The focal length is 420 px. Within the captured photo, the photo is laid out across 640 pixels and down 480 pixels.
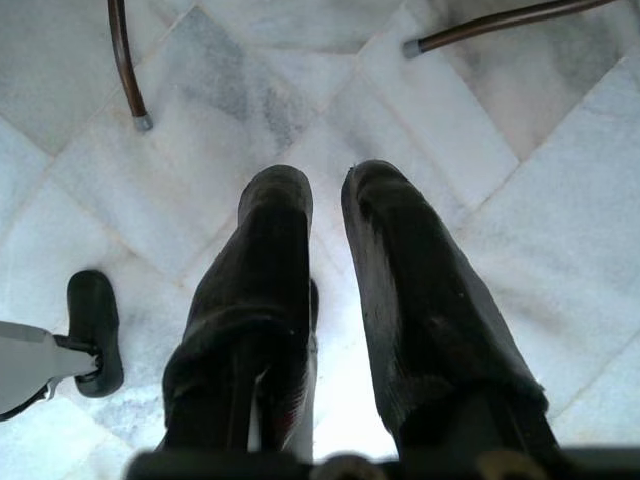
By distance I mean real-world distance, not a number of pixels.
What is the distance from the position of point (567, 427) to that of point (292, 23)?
79.0 cm

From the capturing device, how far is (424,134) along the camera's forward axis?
0.648 metres

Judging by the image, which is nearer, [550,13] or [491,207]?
[550,13]

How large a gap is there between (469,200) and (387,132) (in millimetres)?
171

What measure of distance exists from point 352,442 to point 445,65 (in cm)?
61.7

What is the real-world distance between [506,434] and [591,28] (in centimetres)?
82.1

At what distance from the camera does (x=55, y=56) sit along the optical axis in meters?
0.639

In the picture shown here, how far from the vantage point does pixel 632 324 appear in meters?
0.669

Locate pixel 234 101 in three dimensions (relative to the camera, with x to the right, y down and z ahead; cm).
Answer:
(-13.6, -22.0, 64.2)

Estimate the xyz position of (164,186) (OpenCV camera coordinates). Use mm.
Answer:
(-244, -85, 638)

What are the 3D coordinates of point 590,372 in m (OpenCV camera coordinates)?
(0.441, 0.217, 0.669)

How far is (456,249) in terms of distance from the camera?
87mm

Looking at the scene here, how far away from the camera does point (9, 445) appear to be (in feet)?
2.085

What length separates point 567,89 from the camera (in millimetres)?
657

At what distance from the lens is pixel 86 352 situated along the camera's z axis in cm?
53.4

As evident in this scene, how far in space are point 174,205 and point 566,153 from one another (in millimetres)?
633

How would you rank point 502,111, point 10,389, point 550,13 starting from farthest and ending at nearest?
point 502,111 → point 550,13 → point 10,389

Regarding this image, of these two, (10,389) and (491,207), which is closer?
(10,389)

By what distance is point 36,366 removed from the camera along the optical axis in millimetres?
435

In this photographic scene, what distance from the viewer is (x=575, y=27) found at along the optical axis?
2.159 ft

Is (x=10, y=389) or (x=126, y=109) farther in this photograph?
(x=126, y=109)

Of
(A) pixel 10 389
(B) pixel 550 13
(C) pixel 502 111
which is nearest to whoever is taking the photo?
(A) pixel 10 389

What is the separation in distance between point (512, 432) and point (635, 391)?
0.805 metres
